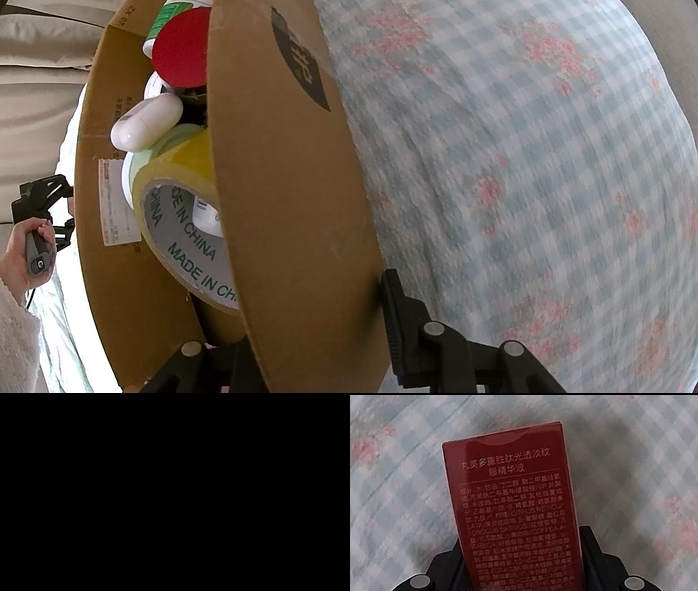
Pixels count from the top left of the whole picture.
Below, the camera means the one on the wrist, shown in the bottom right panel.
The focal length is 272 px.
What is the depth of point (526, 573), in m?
0.086
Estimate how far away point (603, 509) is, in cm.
12.9
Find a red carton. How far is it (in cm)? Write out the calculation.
Position in the image: (520, 547)
Opposite edges: (465, 564), (580, 543)
Apparent size = √((580 - 465)² + (564 - 543)²) = 117 px
Real size ≈ 3.9 cm
Distance = focal length × real size / apparent size = 272 × 3.9 / 117 = 9.1 cm
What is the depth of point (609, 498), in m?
0.131
